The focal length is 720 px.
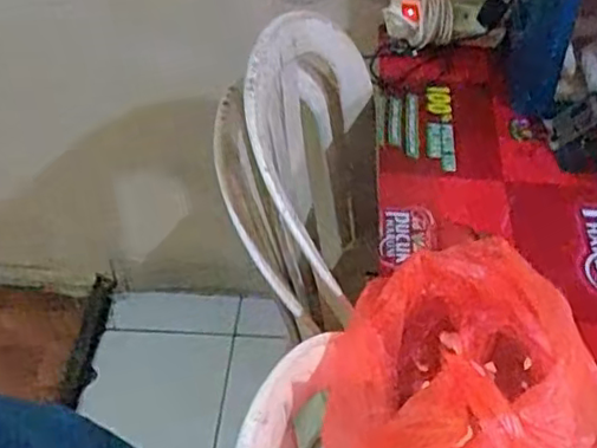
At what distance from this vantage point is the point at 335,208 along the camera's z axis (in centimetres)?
112.7

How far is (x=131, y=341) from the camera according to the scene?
163.3 cm

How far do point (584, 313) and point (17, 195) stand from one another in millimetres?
1287

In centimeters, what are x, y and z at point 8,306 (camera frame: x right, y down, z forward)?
(-64.2, 18.3, 167.0)

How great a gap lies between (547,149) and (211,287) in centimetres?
102.0

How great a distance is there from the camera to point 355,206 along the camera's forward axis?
1106mm

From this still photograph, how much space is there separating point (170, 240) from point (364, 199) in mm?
696

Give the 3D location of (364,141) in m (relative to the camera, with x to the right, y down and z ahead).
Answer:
(0.099, -0.123, 1.056)

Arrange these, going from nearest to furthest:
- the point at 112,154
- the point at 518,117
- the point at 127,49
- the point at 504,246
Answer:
the point at 504,246
the point at 518,117
the point at 127,49
the point at 112,154

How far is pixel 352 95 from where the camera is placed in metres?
0.996

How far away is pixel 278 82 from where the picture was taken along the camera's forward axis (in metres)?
0.879

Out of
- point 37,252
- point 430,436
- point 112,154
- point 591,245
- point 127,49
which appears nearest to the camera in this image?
point 430,436

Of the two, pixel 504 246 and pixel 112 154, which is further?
pixel 112 154

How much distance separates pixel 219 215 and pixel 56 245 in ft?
1.251

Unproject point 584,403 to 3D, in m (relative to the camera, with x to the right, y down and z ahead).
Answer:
(0.202, 0.127, 0.495)

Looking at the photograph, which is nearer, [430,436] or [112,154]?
[430,436]

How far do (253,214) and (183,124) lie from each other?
2.231 feet

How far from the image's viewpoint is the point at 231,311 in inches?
65.13

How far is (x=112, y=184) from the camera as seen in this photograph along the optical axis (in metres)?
1.557

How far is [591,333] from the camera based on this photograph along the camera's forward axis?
72.3 cm

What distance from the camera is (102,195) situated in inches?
62.23

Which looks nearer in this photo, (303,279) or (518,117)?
(303,279)

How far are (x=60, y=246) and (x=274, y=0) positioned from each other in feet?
2.687
